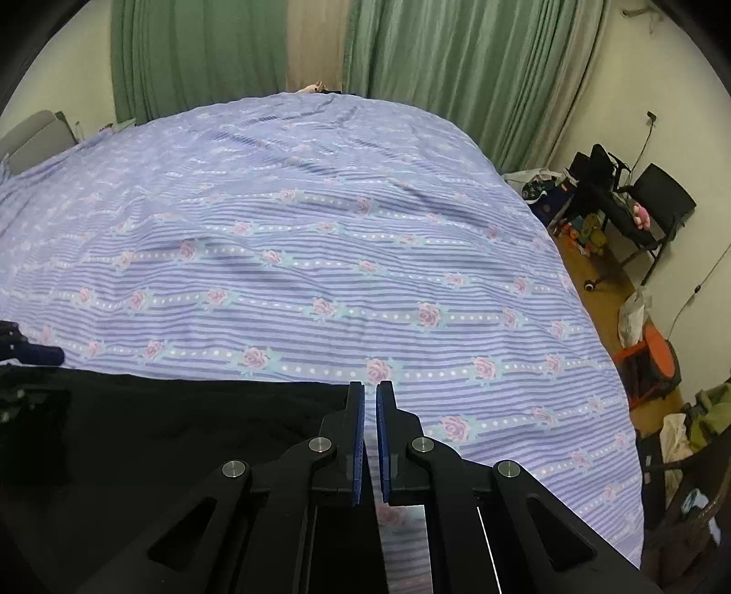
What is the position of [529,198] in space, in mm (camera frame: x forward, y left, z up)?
(1449, -1003, 717)

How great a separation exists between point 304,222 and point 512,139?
1.949 meters

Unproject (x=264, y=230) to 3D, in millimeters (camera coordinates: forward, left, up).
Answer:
(249, 99, 80)

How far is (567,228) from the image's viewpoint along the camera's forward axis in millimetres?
1439

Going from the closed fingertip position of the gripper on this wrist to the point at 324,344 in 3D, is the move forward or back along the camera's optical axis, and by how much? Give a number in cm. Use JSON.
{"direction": "forward", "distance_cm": 6.3}

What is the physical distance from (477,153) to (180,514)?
75.9 cm

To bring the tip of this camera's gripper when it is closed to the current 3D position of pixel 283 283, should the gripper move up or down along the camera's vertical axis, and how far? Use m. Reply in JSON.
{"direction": "up", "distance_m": 0.061}

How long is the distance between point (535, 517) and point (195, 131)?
0.755 metres

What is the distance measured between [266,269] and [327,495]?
197 millimetres

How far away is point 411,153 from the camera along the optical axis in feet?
1.471

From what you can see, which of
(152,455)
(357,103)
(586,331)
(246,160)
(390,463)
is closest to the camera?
(390,463)

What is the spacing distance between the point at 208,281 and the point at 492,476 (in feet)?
0.747

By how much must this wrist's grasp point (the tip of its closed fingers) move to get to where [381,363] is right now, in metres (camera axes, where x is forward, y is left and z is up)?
(0.063, -0.008, 0.003)

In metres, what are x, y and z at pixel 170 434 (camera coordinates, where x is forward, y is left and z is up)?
(0.123, 0.116, -0.070)

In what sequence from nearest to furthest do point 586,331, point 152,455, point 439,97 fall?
point 152,455
point 586,331
point 439,97

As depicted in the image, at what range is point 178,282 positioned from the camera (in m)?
0.197

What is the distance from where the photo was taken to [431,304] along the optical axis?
23.3 cm

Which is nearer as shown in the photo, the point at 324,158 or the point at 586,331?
the point at 586,331

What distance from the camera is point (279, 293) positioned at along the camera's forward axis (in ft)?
0.688

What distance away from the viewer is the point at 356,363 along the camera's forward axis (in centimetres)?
18.9

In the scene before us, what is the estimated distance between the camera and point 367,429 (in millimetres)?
160

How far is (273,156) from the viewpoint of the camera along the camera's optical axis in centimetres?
35.9

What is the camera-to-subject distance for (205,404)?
137mm

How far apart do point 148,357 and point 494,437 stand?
0.255 meters

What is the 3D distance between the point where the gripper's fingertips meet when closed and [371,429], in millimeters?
46

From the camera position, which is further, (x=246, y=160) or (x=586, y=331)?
(x=246, y=160)

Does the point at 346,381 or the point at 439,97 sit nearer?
the point at 346,381
